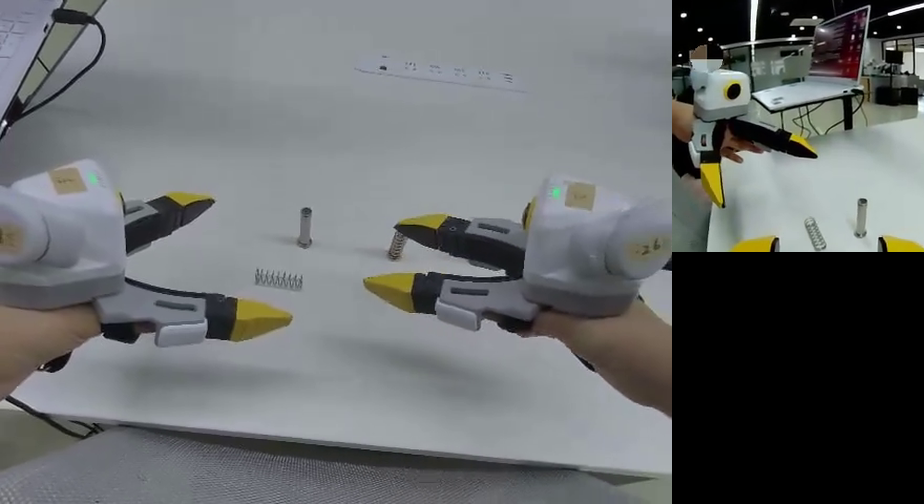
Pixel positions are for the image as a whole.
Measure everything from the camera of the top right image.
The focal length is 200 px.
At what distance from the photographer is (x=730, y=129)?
27.3cm

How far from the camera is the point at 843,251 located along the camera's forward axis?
19.7cm

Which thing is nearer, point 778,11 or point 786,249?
point 786,249

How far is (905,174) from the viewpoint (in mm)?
342

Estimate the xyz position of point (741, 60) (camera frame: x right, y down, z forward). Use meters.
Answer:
(-1.695, -1.976, 5.521)

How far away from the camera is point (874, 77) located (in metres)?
4.945

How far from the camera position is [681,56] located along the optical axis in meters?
4.912

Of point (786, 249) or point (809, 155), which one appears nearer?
point (786, 249)

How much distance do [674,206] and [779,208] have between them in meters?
0.170

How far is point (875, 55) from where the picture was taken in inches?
220.54

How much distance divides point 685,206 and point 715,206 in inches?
2.76

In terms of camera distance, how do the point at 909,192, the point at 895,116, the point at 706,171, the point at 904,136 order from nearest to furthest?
1. the point at 706,171
2. the point at 909,192
3. the point at 904,136
4. the point at 895,116

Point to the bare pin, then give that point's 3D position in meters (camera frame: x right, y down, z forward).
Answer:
(860, 218), at (0.073, 0.109, 0.207)

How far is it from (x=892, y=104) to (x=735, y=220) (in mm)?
5315

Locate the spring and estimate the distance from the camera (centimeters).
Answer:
(814,232), 23.0 centimeters

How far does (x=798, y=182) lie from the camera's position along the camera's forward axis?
0.369 metres

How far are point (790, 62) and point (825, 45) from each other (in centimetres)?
525.5

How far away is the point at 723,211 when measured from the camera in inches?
11.87

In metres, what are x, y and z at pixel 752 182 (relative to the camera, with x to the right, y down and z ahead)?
(-0.098, 0.114, 0.392)
